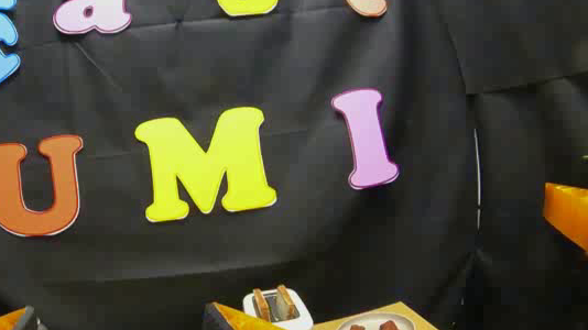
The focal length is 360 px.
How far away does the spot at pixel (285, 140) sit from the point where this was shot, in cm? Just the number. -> 95.4
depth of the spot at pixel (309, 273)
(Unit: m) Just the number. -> 0.941
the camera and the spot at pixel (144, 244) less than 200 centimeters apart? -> yes
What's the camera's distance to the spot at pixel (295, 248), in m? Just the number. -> 0.934
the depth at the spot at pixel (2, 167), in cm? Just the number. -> 68.4
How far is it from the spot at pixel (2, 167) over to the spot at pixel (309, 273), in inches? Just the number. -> 35.7
